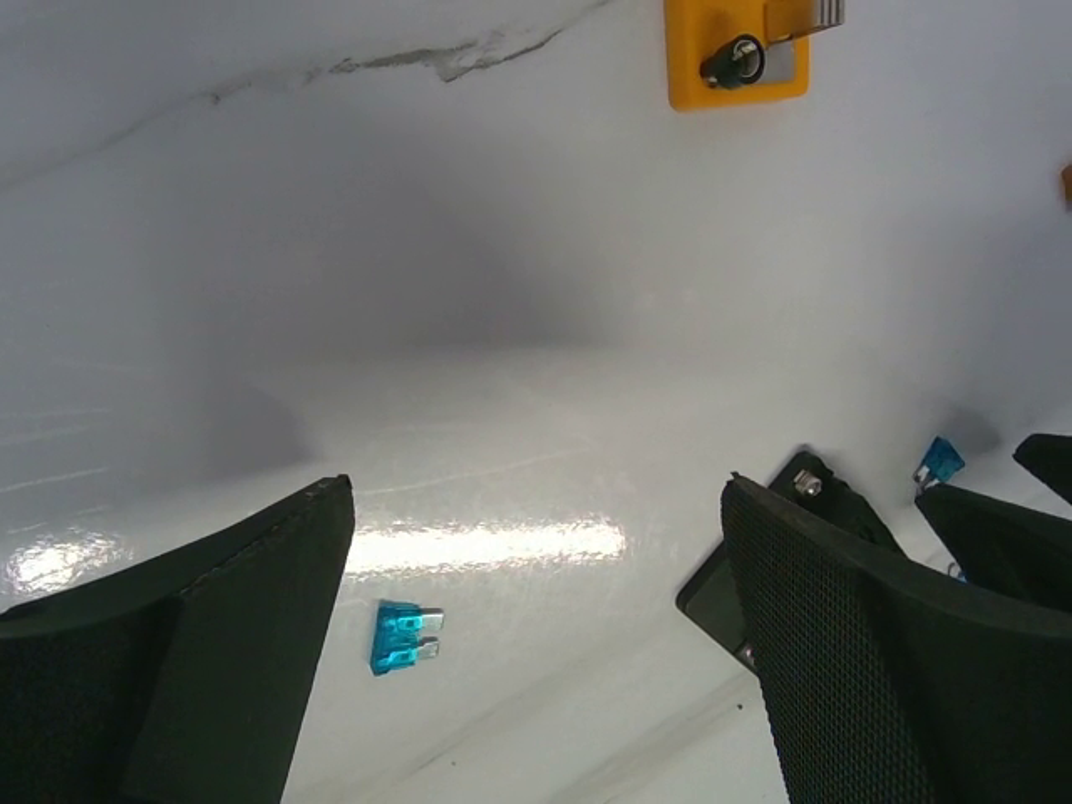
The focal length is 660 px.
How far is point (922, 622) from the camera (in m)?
0.072
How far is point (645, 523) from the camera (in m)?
0.207
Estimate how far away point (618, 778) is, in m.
0.235
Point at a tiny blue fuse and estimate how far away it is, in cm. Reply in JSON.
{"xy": [399, 645], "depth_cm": 18.1}
